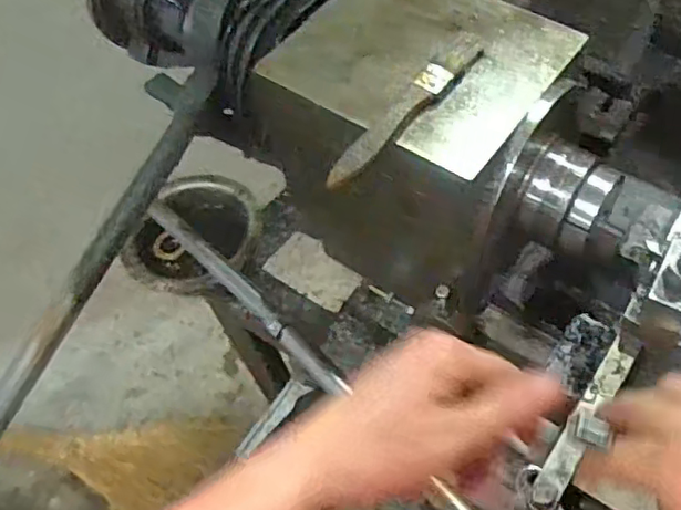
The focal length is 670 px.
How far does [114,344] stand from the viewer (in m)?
1.603

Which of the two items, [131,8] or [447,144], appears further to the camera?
[131,8]

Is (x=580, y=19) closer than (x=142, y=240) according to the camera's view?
Yes

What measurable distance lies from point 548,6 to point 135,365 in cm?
123.7

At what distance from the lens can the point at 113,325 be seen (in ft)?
5.312

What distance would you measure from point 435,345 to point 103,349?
140.9 centimetres

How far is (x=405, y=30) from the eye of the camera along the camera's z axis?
464 mm

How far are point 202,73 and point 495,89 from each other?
256mm

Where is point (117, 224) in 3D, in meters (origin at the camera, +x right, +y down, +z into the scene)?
(-0.154, -0.023, 0.520)

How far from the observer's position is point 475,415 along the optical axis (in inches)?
11.46

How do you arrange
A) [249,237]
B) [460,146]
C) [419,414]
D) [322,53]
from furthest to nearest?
1. [249,237]
2. [322,53]
3. [460,146]
4. [419,414]

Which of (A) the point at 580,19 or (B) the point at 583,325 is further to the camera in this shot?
(A) the point at 580,19

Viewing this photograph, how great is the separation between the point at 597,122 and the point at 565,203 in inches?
11.35

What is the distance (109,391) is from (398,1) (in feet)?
4.212

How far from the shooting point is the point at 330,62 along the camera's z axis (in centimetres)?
46.0

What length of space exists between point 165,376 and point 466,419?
1346 mm

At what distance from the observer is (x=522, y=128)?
16.05 inches

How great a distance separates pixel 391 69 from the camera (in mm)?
452

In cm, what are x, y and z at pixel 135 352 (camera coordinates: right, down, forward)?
(-43.2, 21.0, 159.3)

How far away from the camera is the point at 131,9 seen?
637 millimetres

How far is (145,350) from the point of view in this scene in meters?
1.590

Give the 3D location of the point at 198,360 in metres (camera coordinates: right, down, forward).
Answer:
(-0.291, 0.224, 1.540)

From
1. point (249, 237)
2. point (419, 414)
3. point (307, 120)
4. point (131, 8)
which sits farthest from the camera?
point (249, 237)
